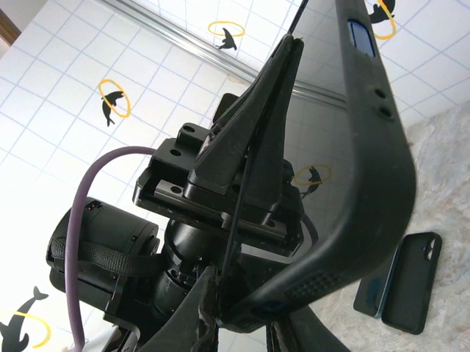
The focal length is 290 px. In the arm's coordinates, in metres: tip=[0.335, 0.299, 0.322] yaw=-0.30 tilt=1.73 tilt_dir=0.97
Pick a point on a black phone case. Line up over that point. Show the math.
Black phone case: pixel (374, 146)
Spot straight below the gripper: right of the image
Offset right in the image: about 0.047 m (measured in the arm's xy plane; from this camera angle, the point appears left of the landing spot)
Offset up in the image: about -0.048 m
Image right, in the arm's axes = (cos(yaw), sin(yaw)) = (cos(-0.30), sin(-0.30)) = (0.955, -0.296)
Image up, in the arm's axes = (-sin(yaw), cos(yaw)) = (0.296, 0.955)
Move = offset right * image right + offset up * image up = 0.047 * (0.955, -0.296) + (-0.048) * (0.296, 0.955) = (0.031, -0.060) m
Goal = tip + move = (0.335, 0.299) + (0.031, -0.060) = (0.366, 0.239) m
Length of the move = sqrt(0.031^2 + (-0.060)^2) = 0.068 m
Lined up before moving (within 0.02 m)? 0.068 >= 0.02, so no
